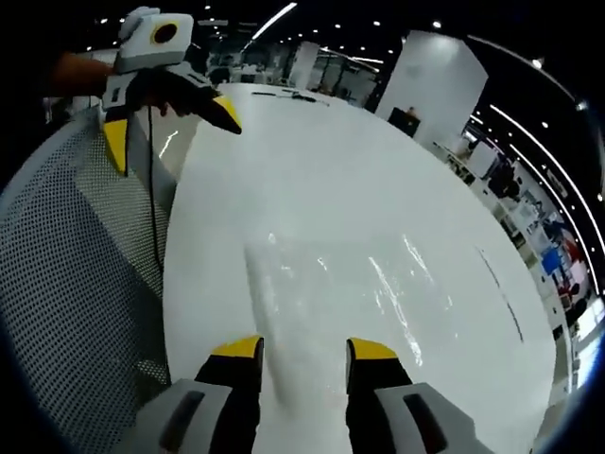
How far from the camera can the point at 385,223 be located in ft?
0.958

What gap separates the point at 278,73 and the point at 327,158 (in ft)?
17.026

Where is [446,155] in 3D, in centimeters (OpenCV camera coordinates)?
(171.8, -101.5, 177.1)

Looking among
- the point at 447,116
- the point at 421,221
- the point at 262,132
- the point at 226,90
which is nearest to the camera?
the point at 421,221

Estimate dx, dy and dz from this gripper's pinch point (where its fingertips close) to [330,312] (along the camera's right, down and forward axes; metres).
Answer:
(0.015, 0.011, 0.049)

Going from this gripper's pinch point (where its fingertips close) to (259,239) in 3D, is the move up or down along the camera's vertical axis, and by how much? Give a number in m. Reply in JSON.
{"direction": "up", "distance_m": 0.056}

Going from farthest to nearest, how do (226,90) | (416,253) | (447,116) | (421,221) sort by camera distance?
(447,116) > (226,90) > (421,221) > (416,253)

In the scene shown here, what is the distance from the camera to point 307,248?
21.9cm

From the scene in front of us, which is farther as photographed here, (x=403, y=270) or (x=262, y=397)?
(x=403, y=270)

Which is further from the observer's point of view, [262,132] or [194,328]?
[262,132]

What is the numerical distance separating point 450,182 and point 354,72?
4.765m

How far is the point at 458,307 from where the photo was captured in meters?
0.219

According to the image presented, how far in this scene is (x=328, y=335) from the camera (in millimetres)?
161

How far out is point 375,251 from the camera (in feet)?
0.807

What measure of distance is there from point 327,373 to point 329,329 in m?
0.040

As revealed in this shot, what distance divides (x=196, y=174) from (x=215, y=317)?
0.693 feet

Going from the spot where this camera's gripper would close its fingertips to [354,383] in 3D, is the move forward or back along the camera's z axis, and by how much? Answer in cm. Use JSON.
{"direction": "back", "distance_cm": 5.9}

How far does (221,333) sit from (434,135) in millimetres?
2583

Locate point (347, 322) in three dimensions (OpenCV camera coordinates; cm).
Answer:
(4.2, 7.6, 17.3)

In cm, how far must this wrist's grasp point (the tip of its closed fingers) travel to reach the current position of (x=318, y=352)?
4.3

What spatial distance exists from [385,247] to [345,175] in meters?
0.171

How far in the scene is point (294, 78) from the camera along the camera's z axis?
3.857 meters

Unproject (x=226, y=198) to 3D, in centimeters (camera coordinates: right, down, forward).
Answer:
(-9.6, -5.4, 23.7)

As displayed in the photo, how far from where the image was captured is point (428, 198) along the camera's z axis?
16.98 inches

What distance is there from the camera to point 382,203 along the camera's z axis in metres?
0.330

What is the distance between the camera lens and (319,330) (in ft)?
0.532

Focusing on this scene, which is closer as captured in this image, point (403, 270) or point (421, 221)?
point (403, 270)
